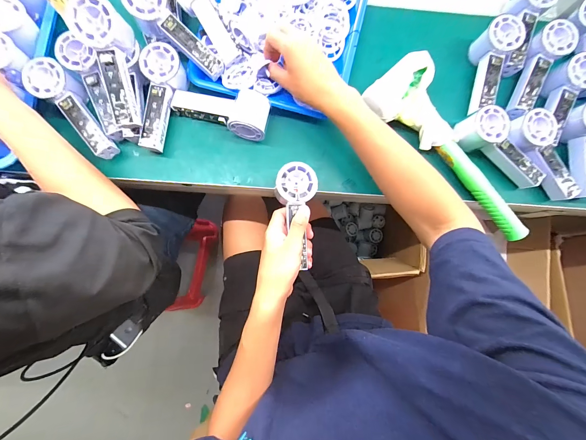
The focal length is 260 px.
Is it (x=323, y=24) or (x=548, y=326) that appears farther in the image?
(x=323, y=24)

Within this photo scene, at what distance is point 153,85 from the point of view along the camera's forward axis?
1.301ft

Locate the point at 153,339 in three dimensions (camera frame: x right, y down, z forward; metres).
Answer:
(-0.568, 0.485, 1.076)

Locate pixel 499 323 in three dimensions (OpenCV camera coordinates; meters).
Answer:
(0.171, 0.086, 0.219)

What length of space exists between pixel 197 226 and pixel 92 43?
0.78 meters

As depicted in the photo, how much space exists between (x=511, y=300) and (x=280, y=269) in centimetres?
23.3

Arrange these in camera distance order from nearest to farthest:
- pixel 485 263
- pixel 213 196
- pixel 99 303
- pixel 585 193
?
pixel 485 263 < pixel 99 303 < pixel 585 193 < pixel 213 196

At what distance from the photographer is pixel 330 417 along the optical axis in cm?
29.8

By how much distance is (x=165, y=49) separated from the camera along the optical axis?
0.39 m

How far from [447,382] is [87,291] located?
1.125 ft

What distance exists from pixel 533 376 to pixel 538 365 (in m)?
0.02

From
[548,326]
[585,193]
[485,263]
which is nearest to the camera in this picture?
[548,326]

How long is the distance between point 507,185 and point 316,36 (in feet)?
1.35

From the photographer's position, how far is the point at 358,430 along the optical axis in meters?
0.26

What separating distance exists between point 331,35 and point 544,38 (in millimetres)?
344

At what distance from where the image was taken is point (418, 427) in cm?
22.7

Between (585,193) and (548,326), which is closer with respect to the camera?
(548,326)

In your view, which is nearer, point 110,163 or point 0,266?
point 0,266

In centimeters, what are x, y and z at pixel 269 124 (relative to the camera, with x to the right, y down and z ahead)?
(-3.9, -15.5, 42.8)

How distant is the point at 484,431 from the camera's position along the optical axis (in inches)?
7.10

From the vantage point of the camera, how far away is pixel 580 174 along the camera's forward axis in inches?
16.97

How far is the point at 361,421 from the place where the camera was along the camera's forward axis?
27.0cm

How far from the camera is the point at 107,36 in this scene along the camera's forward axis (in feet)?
1.10
